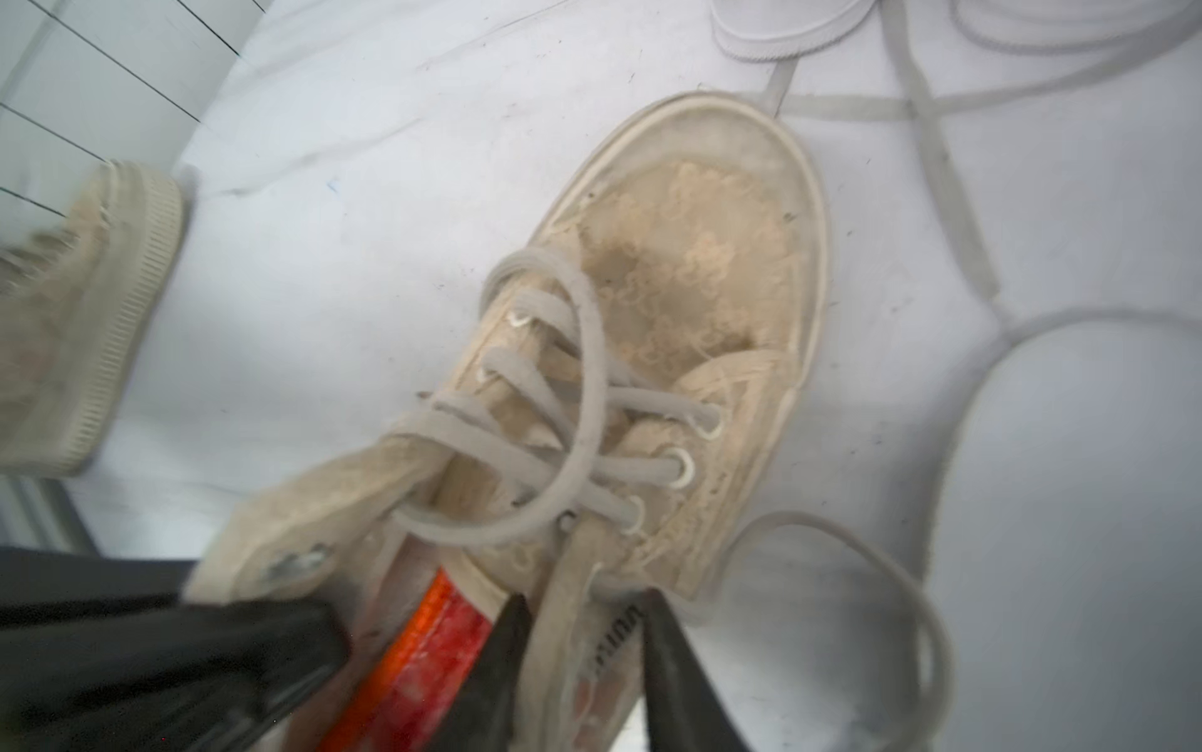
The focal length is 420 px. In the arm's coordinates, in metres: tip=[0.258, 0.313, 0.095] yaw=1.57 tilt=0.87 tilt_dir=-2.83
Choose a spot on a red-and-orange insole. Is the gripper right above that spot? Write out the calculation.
Red-and-orange insole: at (441, 650)
Going straight down, the gripper lands at: (587, 615)
Error right in the image ~ -0.035 m
Error up in the image ~ -0.008 m
Image right, in the arm's axes = (cos(yaw), sin(yaw)) = (cos(1.57), sin(1.57)) = (0.001, 1.000)
Image up, in the arm's axes = (-sin(yaw), cos(yaw)) = (-1.000, 0.001)
Move = error right * image right + error up * image up = -0.035 * (0.001, 1.000) + (-0.008) * (-1.000, 0.001) = (0.008, -0.035) m
Target = tip + move = (0.258, 0.313) + (0.008, -0.035) = (0.266, 0.278) m
Distance to move = sqrt(0.008**2 + (-0.035)**2) = 0.036 m
Lined up (within 0.02 m)? 0.036 >= 0.02, so no
